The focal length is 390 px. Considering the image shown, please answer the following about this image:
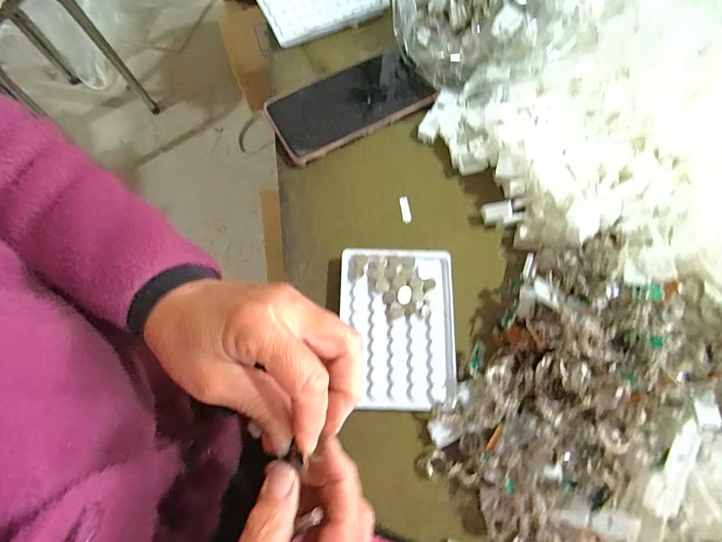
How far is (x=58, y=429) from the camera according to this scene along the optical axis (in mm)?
206

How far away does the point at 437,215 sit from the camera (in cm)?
37.8

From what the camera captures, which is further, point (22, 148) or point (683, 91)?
point (683, 91)

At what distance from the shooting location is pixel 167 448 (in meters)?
0.336

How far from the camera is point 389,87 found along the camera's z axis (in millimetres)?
499

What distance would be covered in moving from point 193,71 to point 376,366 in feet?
4.333

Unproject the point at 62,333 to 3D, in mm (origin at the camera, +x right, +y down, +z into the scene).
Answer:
(-170, 36, 224)

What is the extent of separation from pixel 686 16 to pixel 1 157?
0.520m

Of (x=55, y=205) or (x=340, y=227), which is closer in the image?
(x=55, y=205)

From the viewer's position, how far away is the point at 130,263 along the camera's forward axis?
23.2cm

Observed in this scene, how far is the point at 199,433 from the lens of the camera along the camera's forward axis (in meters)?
0.377

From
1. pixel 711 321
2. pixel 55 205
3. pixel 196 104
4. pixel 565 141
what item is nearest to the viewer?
pixel 55 205

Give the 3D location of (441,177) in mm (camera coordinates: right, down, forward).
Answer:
(79, -92, 389)

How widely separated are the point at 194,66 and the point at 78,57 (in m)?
0.332

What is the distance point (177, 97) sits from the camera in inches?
50.27

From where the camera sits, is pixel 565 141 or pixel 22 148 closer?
pixel 22 148

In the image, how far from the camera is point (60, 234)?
0.238m

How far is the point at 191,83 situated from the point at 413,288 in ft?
4.166

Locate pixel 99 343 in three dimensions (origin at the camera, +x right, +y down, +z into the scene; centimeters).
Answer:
(-16.9, 4.7, 25.5)

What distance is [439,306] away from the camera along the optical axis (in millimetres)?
332

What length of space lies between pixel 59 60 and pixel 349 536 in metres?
1.597

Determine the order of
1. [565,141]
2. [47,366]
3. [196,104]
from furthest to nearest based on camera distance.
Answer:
[196,104]
[565,141]
[47,366]

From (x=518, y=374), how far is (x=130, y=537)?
0.282m
